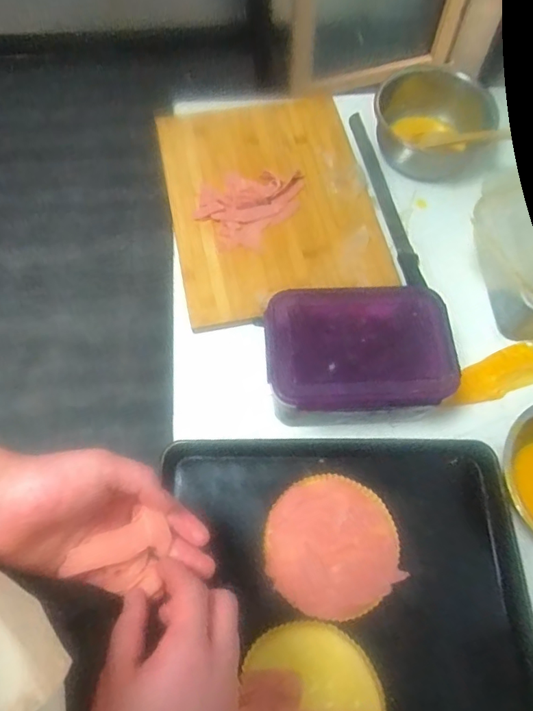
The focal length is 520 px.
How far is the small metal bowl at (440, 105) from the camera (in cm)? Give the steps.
Edges: (376, 124), (499, 124)
Real size ≈ 19.5 cm
Size in the image = 499 - 376 = 123 px
Depth = focal length · real size / size in the image = 520 · 19.5 / 123 = 82.4 cm
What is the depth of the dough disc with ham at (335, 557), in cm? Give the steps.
Edges: (335, 473), (335, 622)
Real size ≈ 16.4 cm
Size in the image = 622 - 473 = 149 px
Depth = focal length · real size / size in the image = 520 · 16.4 / 149 = 57.2 cm
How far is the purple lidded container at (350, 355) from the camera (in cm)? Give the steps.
Edges: (265, 356), (458, 356)
Real size ≈ 23.5 cm
Size in the image = 458 - 265 = 193 px
Depth = focal length · real size / size in the image = 520 · 23.5 / 193 = 63.3 cm
